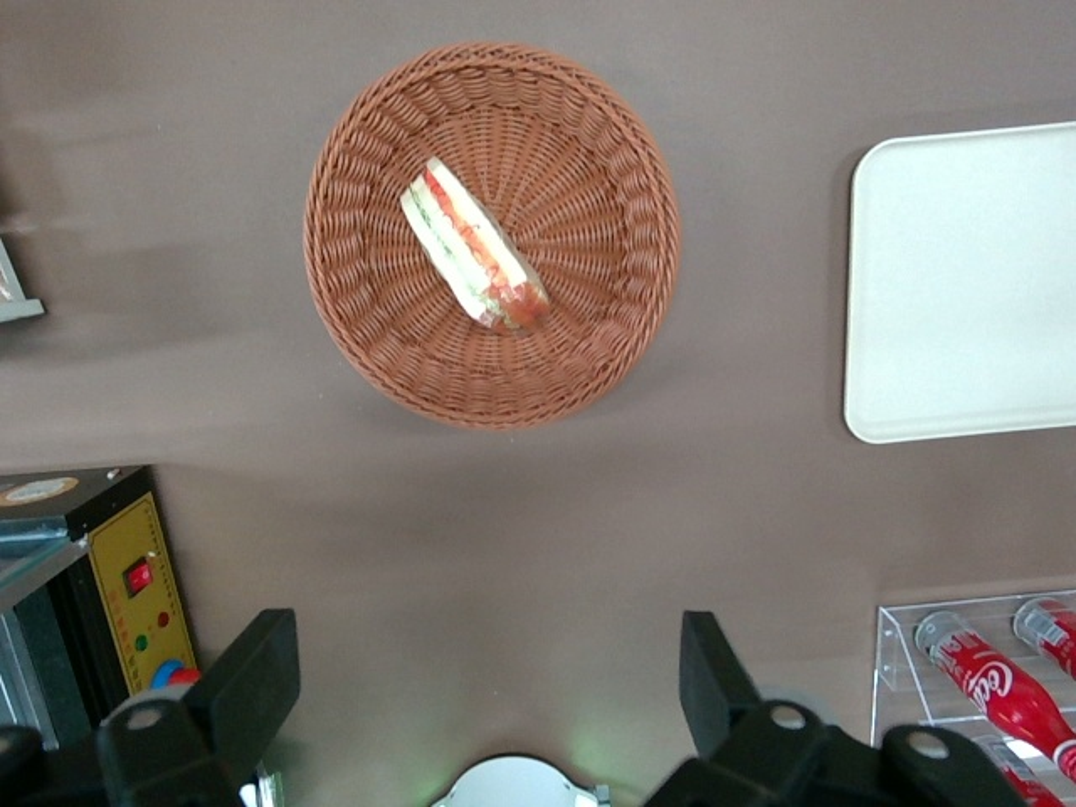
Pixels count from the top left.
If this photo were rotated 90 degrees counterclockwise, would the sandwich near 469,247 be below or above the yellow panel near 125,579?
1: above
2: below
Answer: 1
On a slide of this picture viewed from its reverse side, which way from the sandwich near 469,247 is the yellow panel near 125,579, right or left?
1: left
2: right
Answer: 2
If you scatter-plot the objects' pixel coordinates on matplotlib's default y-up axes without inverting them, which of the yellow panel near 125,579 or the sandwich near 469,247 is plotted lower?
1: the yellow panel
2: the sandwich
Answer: 2
